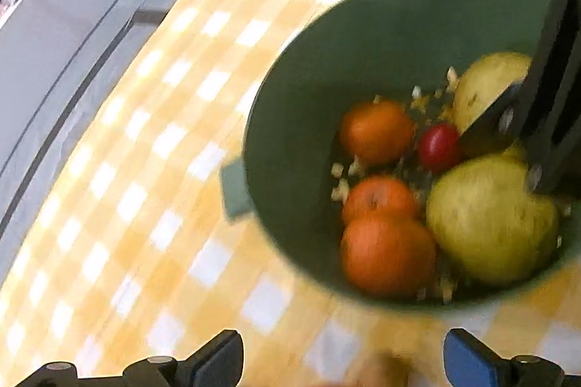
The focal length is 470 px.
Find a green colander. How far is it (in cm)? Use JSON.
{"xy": [394, 38], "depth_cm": 27.4}
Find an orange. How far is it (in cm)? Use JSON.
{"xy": [377, 131], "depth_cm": 26.5}
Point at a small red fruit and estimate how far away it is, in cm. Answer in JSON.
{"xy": [439, 153], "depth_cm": 26.0}
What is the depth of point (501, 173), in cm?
20.6
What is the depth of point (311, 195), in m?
0.27
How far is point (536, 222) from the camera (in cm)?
19.6
